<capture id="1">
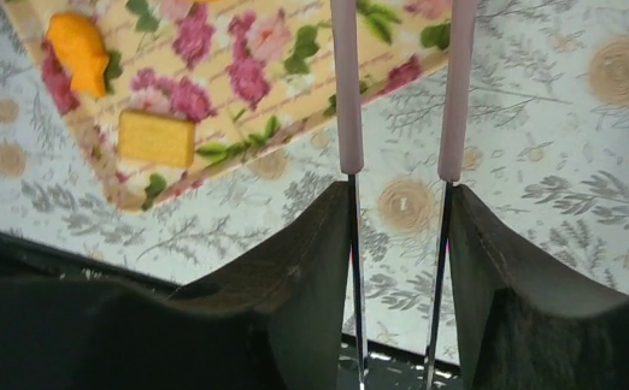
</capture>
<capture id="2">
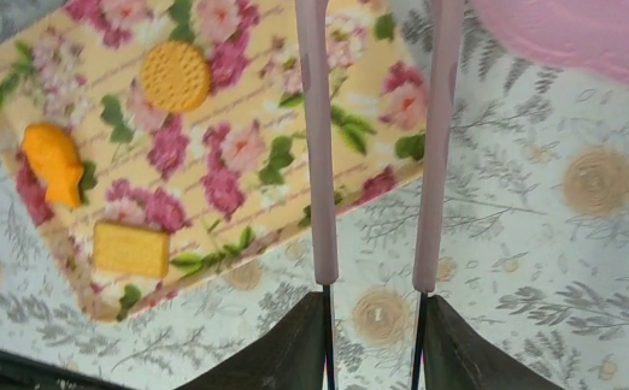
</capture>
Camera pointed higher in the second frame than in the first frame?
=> yes
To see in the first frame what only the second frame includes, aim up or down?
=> up
